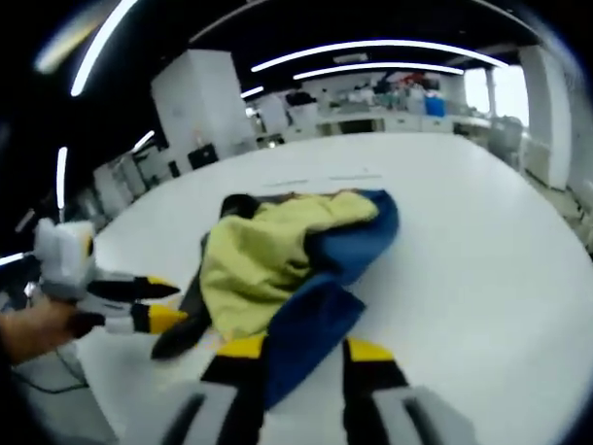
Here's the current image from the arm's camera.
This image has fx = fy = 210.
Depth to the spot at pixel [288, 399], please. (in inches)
about 4.2 inches

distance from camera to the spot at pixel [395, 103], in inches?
about 168.9 inches

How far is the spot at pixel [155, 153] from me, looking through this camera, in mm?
about 4197 millimeters

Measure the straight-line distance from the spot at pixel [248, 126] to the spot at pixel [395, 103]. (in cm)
about 419.5 centimeters

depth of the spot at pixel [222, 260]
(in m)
about 0.173 meters

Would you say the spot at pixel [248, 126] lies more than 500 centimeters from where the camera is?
no

